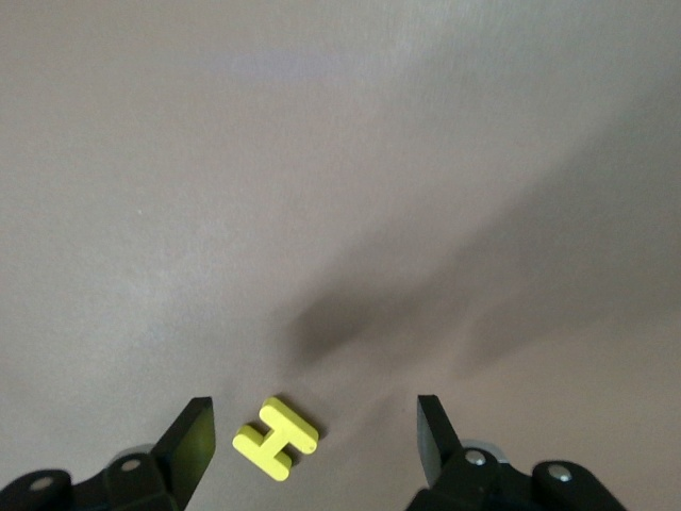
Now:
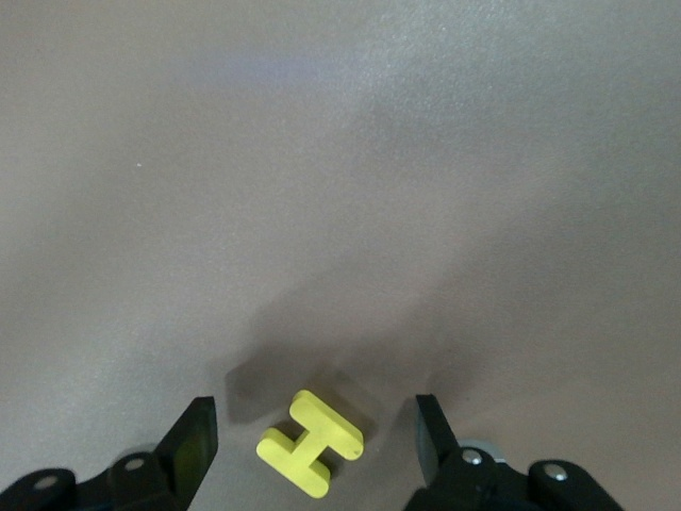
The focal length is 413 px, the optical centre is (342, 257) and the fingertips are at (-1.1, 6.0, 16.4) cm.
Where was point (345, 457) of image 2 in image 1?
[302, 451]
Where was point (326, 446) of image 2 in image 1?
[287, 442]
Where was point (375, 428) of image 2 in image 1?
[327, 429]
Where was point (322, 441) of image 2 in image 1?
[285, 438]
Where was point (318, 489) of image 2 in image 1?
[281, 474]
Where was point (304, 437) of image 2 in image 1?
[270, 434]
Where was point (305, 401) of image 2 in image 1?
[272, 407]
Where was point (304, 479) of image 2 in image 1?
[270, 466]
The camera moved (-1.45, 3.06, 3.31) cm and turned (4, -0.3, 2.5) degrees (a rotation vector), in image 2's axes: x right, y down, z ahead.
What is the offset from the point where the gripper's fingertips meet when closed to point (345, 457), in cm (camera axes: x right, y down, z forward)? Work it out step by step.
Match in image 1: (302, 451)
Lens distortion: small
Corrected for the turn = (302, 451) rotated by (-4, 0.3, -2.5) degrees = (312, 489)
Shift in x = 312 − 345 = -33 px
Pixels from centre = 312 − 342 = -30 px
Depth = (focal length × move right − pixels from centre × move ahead) ÷ shift = (413 × (-1.45) − (-30) × 3.31) ÷ (-33) = (-598.85 − (-99.3)) ÷ (-33) = -499.55 ÷ (-33) = 15.1 cm
Right of the camera = (x − centre x) × depth ÷ focal length = (345 − 342) × 15.1 ÷ 413 = 0.1 cm
Down from the camera = (y − centre y) × depth ÷ focal length = (457 − 257) × 15.1 ÷ 413 = 7.3 cm
Offset = (right, down, depth) − fingertips = (0.1, 7.3, 15.1) − (-1.1, 6.0, 16.4) = (1.2, 1.3, -1.3) cm
Is that point where the fingertips would close? maybe
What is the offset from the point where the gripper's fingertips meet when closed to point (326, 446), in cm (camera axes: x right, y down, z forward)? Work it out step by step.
Match in image 1: (287, 442)
Lens distortion: small
Corrected for the turn = (287, 442) rotated by (-4, 0.3, -2.5) degrees = (296, 480)
Shift in y = 480 − 446 = 34 px
Pixels from centre = 480 − 257 = 223 px
Depth = (focal length × move down − pixels from centre × move ahead) ÷ shift = (413 × 3.06 − 223 × 3.31) ÷ 34 = (1263.78 − 738.13) ÷ 34 = 525.65 ÷ 34 = 15.5 cm
Right of the camera = (x − centre x) × depth ÷ focal length = (326 − 342) × 15.5 ÷ 413 = -0.6 cm
Down from the camera = (y − centre y) × depth ÷ focal length = (446 − 257) × 15.5 ÷ 413 = 7.1 cm
Offset = (right, down, depth) − fingertips = (-0.6, 7.1, 15.5) − (-1.1, 6.0, 16.4) = (0.5, 1.1, -0.9) cm
Is that point where the fingertips would close? maybe
